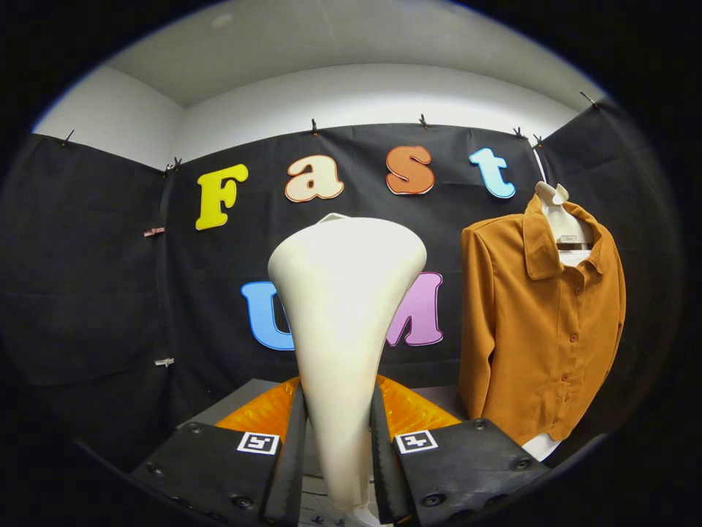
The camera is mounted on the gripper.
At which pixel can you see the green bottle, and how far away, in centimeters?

There isn't a green bottle in this view.

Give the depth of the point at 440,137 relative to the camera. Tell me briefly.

Maybe 89.9 centimetres.

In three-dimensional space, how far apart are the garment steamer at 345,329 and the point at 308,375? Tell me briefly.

Estimated: 3.4 centimetres.

